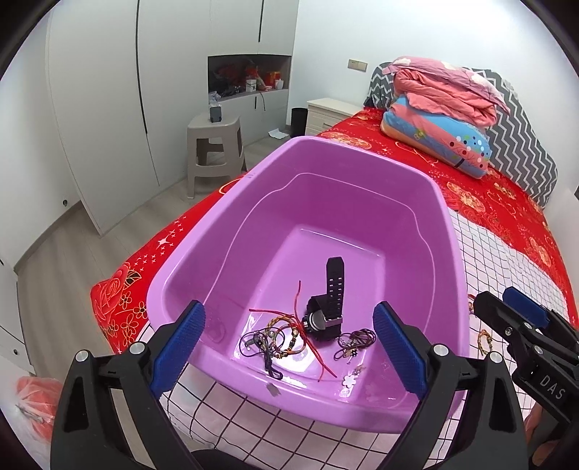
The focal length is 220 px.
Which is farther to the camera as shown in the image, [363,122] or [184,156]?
[184,156]

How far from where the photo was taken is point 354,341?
11.68 inches

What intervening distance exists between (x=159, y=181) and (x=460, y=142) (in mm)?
1756

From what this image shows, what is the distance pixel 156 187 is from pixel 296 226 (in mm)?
1254

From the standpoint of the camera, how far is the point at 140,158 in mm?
1043

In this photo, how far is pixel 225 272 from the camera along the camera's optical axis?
0.761 feet

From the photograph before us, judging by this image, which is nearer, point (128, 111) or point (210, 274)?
point (210, 274)

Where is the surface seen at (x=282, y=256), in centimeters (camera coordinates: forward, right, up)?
(39.6, -1.3, -2.6)

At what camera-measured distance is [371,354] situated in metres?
0.282

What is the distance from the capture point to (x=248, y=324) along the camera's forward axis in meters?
0.305

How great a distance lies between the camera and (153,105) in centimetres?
91.7

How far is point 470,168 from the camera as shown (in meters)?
0.798

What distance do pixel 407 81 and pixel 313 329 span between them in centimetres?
112.7

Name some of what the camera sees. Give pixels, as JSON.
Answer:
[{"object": "red floral sheet", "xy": [489, 203]}]

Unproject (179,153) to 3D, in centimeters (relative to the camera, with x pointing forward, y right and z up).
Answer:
(127.6, -74.4, 59.2)

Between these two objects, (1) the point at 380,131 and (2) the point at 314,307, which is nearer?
(2) the point at 314,307

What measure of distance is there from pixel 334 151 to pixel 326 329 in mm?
272

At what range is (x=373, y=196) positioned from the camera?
36.2 cm
